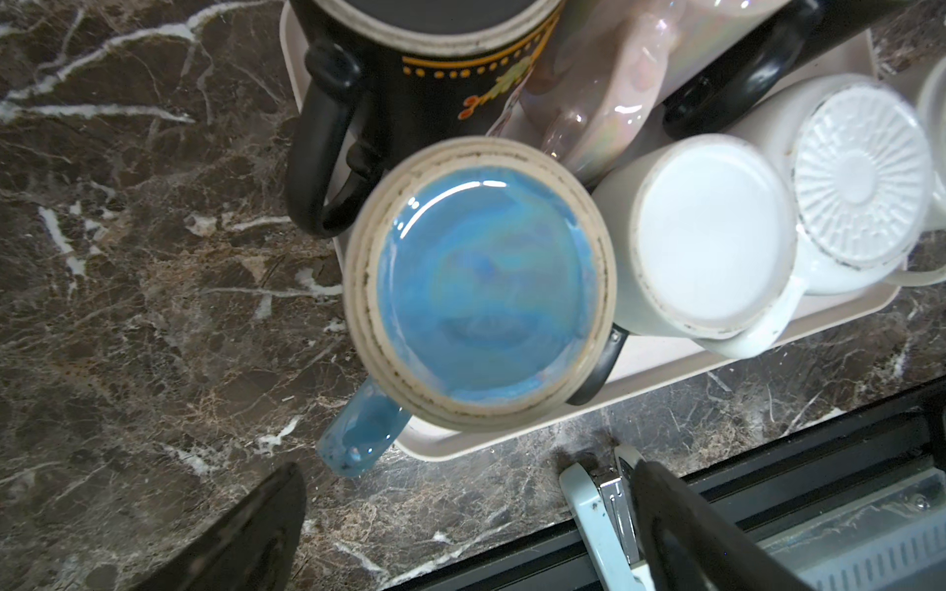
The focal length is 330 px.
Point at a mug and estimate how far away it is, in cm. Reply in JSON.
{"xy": [478, 296], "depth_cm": 9.7}
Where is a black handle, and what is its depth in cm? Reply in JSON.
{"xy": [714, 99], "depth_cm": 16.0}
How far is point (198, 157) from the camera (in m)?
0.190
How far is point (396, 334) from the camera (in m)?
0.093
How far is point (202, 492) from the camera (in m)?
0.194
